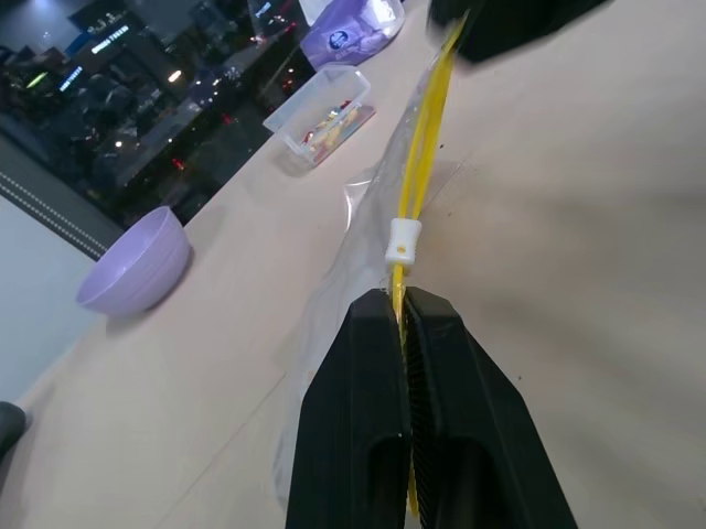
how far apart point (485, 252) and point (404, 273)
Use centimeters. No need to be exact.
14 cm

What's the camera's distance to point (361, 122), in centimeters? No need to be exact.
45 cm

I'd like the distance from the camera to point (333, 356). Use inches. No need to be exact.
3 in

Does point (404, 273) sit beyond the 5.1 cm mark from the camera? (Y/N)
Y

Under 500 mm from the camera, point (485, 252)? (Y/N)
Y

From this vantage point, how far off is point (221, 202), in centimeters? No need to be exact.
58 cm

